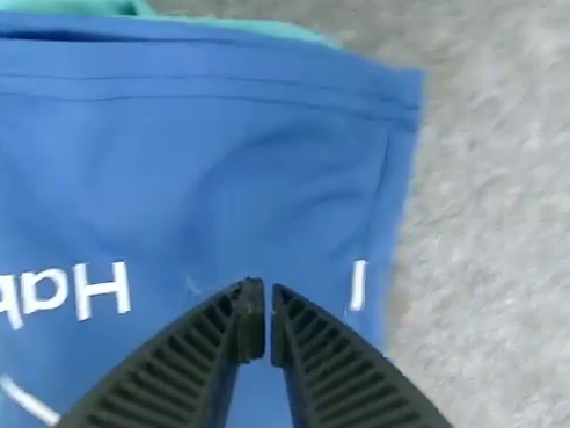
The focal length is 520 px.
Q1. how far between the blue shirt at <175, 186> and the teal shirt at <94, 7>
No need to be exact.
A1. Roughly 7cm.

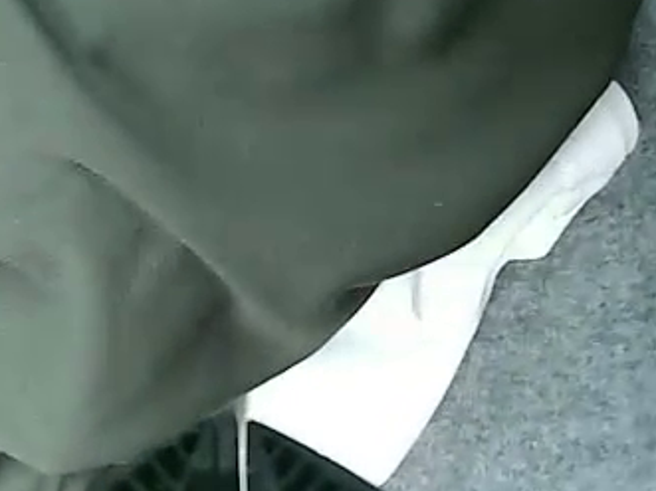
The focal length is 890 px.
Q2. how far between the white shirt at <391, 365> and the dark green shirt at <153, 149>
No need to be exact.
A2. Roughly 8cm.

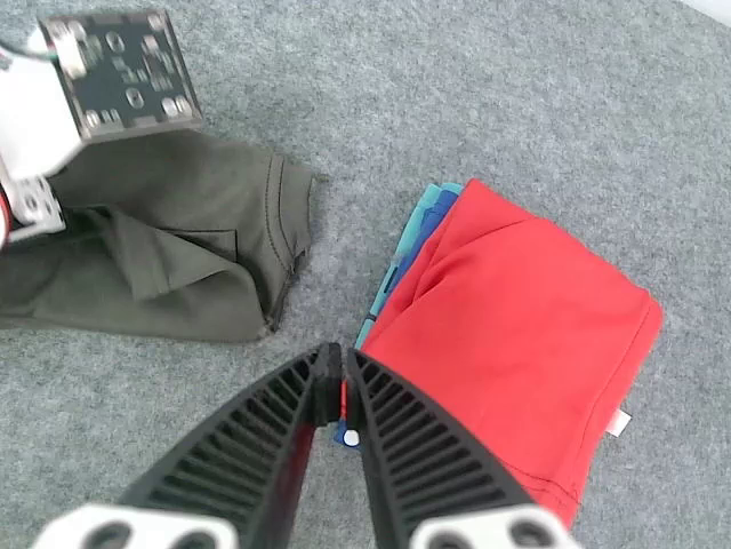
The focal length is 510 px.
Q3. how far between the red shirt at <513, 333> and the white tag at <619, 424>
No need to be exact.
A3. Roughly 8cm.

